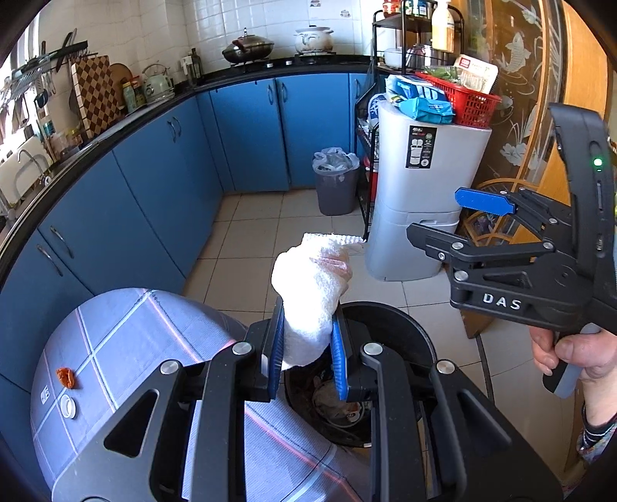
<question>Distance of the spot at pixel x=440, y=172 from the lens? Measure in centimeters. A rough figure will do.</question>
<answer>61 cm</answer>
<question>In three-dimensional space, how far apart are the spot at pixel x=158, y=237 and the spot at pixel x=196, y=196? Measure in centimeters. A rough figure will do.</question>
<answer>37 cm</answer>
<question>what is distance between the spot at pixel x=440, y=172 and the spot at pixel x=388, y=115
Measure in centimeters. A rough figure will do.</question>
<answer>23 cm</answer>
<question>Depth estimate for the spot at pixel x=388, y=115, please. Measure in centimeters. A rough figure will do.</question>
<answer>55 cm</answer>
